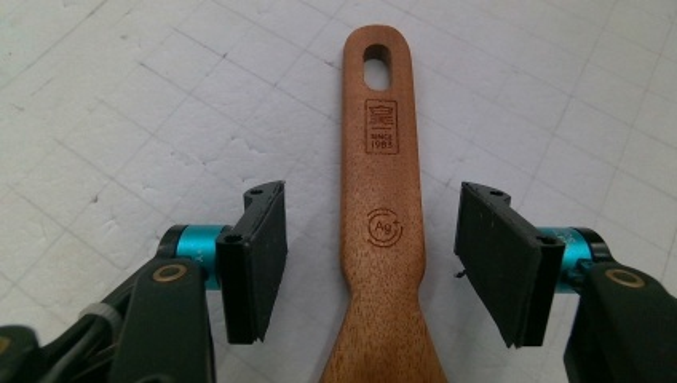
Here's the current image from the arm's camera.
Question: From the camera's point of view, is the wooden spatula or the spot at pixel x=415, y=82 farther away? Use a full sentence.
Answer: Out of the spot at pixel x=415, y=82 and the wooden spatula, the one further from the camera is the spot at pixel x=415, y=82.

